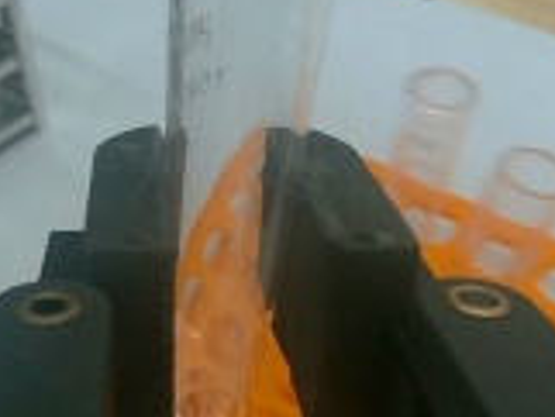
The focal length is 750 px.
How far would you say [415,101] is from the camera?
0.561ft

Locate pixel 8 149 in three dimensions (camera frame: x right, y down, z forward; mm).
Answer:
(-119, -26, 318)

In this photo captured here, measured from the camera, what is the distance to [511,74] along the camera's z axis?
371mm

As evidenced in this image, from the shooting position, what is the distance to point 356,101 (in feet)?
1.16

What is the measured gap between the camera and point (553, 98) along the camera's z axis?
0.36 metres

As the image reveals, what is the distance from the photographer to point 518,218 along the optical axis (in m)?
0.16

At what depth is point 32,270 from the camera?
273 millimetres

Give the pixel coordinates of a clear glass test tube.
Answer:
(246, 46)

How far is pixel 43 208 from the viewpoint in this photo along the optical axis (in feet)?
0.97

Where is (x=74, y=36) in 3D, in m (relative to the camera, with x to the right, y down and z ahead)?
(-0.106, -0.090, 0.380)

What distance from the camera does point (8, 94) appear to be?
0.32 m
